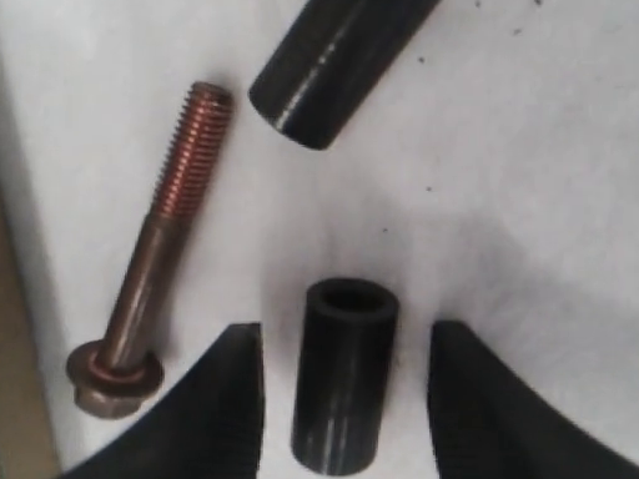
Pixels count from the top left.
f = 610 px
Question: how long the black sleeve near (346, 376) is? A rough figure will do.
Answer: 0.04 m

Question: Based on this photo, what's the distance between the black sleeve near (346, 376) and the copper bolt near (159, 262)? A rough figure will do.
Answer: 0.04 m

